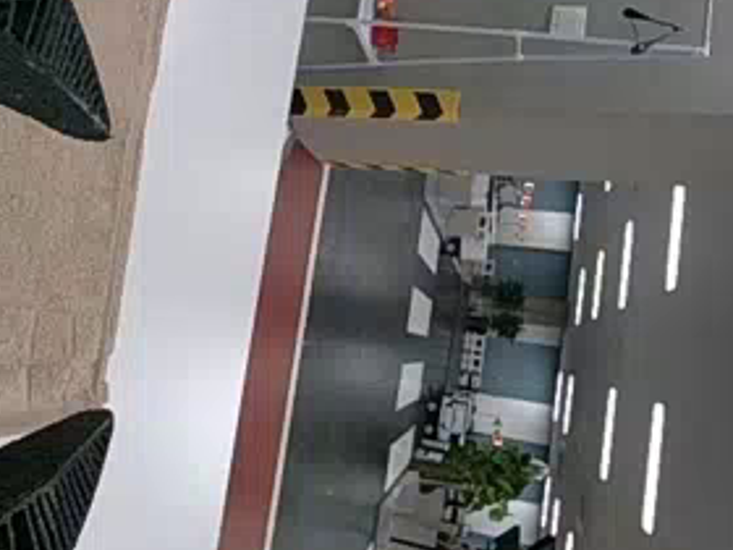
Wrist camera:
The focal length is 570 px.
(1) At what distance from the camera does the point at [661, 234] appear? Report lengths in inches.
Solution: 280.8 in.
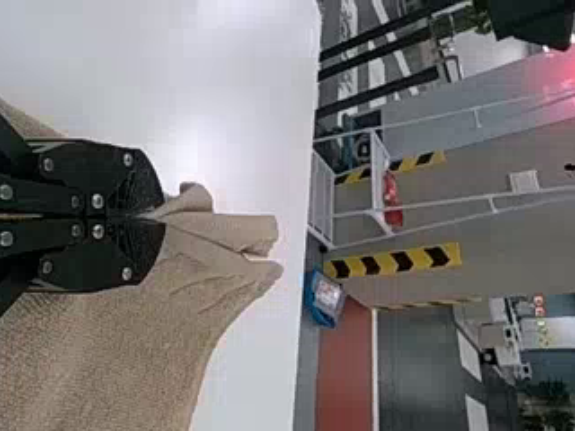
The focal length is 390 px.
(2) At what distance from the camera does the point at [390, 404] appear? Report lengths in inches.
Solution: 123.2 in.
